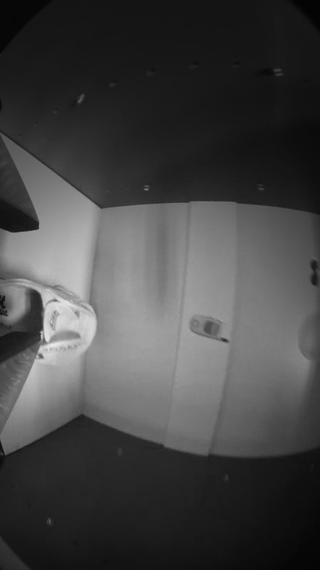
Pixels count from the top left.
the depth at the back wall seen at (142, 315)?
About 30.6cm.
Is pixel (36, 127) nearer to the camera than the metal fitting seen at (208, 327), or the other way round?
Pixel (36, 127).
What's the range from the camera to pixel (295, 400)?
About 22.9cm.
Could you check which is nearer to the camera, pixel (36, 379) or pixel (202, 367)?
Pixel (36, 379).
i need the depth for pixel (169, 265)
About 30.2cm.
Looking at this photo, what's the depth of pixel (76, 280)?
About 29.4cm.
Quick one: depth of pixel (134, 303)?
About 31.1cm.
